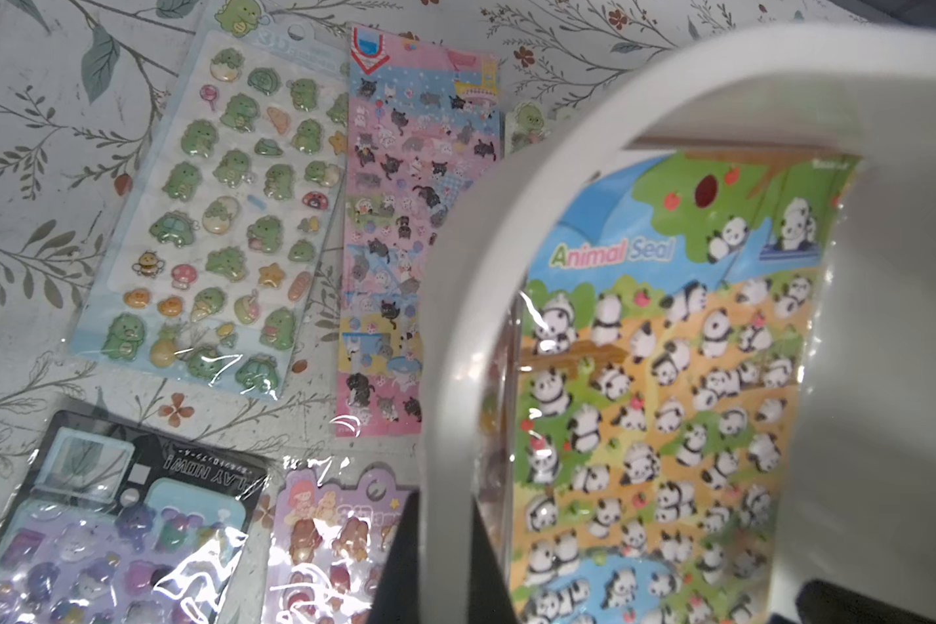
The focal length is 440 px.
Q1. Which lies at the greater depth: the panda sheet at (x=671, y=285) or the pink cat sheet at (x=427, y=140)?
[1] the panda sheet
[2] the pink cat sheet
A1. [2]

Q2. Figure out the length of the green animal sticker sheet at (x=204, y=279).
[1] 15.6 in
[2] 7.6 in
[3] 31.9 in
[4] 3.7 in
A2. [2]

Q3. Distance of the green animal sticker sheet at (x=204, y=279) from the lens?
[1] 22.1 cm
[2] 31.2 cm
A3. [1]

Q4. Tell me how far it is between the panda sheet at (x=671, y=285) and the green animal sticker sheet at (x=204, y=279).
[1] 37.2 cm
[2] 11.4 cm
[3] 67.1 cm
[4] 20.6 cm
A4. [4]

